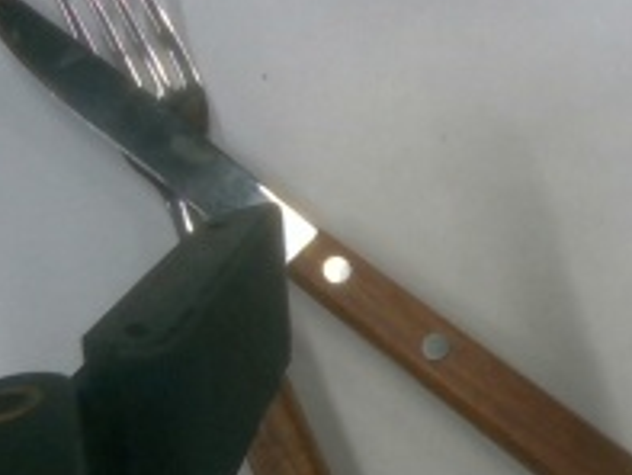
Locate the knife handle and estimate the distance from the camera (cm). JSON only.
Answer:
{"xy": [469, 377], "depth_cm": 14.8}

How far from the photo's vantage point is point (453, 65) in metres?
0.170

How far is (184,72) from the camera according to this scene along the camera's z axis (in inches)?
7.19

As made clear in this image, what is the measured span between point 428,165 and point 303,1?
2.12 inches

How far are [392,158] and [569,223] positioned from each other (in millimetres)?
45

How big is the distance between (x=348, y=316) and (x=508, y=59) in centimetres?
7.5

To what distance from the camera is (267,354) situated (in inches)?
3.67

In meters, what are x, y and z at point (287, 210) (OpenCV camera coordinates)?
(-0.006, -0.006, 0.165)

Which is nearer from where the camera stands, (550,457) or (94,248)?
(550,457)

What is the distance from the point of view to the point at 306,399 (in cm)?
16.6

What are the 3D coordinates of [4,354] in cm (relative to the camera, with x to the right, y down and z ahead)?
(-7.0, 2.7, 18.1)

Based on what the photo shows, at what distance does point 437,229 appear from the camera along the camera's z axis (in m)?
0.165

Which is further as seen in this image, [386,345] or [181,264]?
[386,345]

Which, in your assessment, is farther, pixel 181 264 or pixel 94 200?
pixel 94 200

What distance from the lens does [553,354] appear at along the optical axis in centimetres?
15.6

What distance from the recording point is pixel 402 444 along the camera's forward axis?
0.525 feet

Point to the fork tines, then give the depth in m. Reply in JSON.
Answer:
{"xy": [123, 8], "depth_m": 0.189}

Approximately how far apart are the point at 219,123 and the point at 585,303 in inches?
3.90

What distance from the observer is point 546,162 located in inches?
6.38
